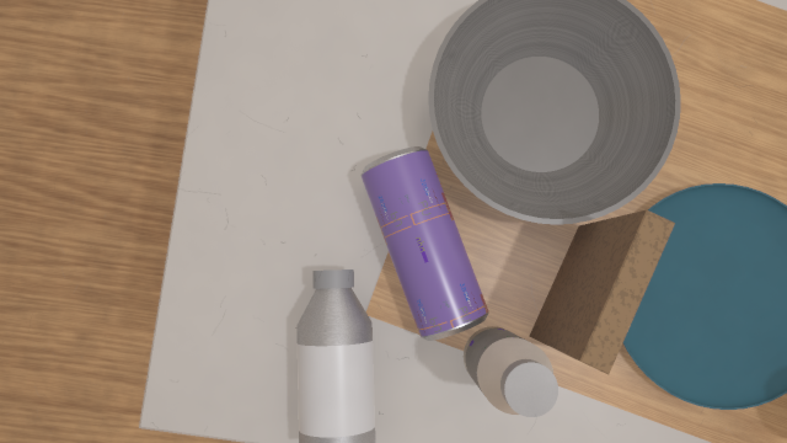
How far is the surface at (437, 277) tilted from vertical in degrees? Around 86 degrees
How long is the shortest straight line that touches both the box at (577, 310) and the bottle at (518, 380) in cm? Around 0.9 centimetres
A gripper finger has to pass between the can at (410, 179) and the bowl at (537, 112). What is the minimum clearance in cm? Around 1.3 centimetres
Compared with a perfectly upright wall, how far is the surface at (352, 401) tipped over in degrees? Around 61 degrees
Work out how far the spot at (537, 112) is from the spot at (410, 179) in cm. Around 12.4 centimetres
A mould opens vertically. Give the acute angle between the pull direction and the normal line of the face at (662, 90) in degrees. Around 55 degrees
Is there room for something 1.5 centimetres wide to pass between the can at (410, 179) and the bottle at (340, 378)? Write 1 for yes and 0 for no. 1
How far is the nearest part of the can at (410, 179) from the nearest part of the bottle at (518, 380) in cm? Around 0.9 centimetres
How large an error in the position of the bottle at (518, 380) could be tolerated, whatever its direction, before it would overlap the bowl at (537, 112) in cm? Around 7.8 centimetres
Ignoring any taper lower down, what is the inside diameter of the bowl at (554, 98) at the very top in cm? Around 17.1 centimetres
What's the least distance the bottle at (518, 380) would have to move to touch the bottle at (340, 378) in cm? Around 6.8 centimetres
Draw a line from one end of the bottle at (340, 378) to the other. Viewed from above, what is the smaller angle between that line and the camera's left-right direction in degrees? Around 88 degrees
